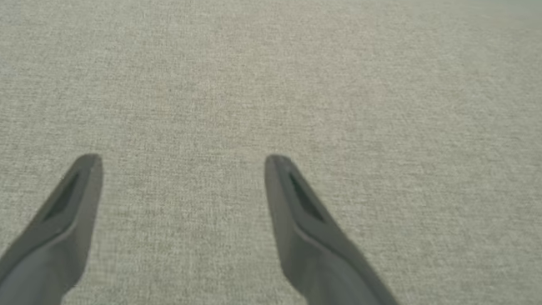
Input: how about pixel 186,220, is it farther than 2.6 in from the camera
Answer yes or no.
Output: Yes
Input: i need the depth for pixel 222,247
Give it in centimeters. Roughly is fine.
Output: 16 cm
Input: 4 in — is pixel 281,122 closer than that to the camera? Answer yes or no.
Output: No
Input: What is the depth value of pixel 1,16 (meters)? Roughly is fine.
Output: 0.25 m
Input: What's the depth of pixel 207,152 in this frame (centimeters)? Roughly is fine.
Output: 19 cm
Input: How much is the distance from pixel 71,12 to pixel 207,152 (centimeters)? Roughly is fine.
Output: 17 cm
